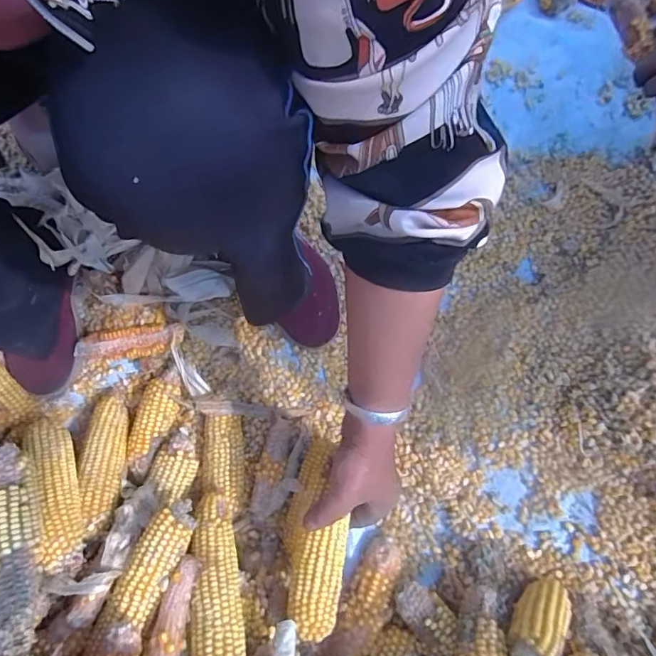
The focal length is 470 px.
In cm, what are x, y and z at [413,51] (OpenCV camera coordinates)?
(3.5, -11.9, 21.6)

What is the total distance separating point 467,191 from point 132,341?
0.45 metres

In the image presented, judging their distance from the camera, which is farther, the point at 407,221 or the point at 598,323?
the point at 598,323

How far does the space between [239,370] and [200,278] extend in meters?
0.13

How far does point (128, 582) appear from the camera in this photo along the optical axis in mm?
410

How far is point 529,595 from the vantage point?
504mm

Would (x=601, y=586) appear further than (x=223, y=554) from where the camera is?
Yes

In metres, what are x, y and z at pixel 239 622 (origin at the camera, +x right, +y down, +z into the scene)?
(-0.083, 0.268, 0.413)

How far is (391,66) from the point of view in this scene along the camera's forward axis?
220mm

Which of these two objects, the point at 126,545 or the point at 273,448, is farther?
the point at 273,448

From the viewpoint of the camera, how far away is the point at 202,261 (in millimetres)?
622

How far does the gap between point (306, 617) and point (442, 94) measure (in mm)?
428

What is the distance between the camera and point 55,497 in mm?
425

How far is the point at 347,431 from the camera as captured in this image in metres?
0.43

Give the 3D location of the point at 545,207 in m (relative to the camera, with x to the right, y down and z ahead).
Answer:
(0.302, -0.169, 0.724)

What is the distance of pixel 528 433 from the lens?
2.032 feet

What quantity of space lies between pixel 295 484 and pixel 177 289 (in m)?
0.28

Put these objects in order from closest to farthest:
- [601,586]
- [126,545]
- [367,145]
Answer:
[367,145] → [126,545] → [601,586]

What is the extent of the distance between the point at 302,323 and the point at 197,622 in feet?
1.15

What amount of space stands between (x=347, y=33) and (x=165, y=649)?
1.513 ft

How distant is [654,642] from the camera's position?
1.712ft

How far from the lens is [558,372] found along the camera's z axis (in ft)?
2.06

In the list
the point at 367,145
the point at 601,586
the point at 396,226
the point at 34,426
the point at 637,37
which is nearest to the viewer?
the point at 367,145
